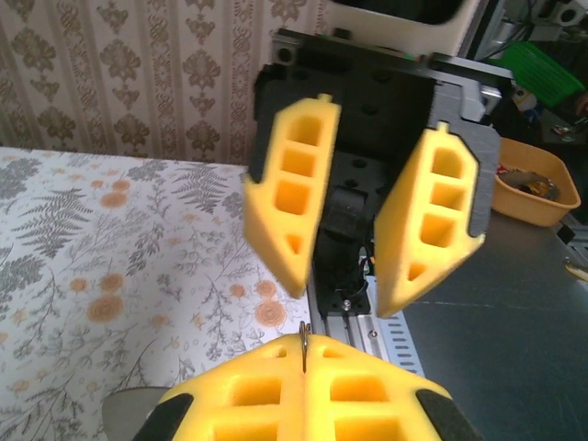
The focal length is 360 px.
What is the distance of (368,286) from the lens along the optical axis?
20.56 inches

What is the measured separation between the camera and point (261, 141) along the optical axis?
0.117 meters

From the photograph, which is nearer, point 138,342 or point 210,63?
point 138,342

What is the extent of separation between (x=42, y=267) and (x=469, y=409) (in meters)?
0.558

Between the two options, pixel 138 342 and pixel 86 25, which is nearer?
pixel 138 342

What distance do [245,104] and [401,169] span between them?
0.613m

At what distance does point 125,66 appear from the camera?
0.639 meters

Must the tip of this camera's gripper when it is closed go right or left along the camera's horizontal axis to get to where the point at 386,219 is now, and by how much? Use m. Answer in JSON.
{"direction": "right", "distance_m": 0.034}

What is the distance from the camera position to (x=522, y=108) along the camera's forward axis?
1.185 m

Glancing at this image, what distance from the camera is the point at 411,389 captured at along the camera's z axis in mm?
65

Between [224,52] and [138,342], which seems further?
[224,52]

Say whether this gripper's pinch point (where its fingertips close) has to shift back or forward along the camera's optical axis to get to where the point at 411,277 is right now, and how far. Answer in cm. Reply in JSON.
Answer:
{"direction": "forward", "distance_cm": 2.0}

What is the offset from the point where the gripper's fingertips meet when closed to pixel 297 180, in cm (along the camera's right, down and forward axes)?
(-0.2, -4.7, 2.0)

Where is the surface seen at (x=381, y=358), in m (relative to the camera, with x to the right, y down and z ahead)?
(0.104, 0.169, 0.438)

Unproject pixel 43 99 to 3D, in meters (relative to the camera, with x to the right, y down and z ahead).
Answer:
(-0.479, -0.229, 0.669)

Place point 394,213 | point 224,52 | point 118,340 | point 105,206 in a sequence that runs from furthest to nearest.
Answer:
point 224,52, point 105,206, point 118,340, point 394,213

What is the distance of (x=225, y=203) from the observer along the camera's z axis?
62.3 cm

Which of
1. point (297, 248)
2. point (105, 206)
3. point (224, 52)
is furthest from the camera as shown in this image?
point (224, 52)

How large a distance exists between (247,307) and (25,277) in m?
0.286

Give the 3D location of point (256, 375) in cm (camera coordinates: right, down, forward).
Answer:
(-0.8, 3.1, 7.2)

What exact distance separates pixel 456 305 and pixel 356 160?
17.08 inches

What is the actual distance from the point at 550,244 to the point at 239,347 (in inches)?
23.78

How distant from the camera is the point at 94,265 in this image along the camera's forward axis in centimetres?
48.2

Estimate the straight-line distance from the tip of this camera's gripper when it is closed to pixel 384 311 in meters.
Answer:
0.034

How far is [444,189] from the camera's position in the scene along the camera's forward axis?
0.118 meters

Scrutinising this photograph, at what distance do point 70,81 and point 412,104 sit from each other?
2.363 ft

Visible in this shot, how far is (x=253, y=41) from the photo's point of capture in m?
0.626
